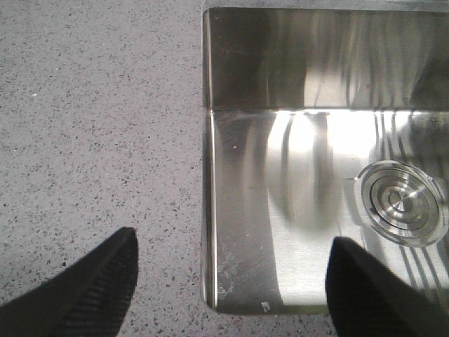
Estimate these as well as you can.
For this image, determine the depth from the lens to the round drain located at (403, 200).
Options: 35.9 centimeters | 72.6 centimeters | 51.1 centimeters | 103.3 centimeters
51.1 centimeters

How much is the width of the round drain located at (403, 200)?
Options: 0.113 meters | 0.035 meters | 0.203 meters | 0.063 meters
0.113 meters

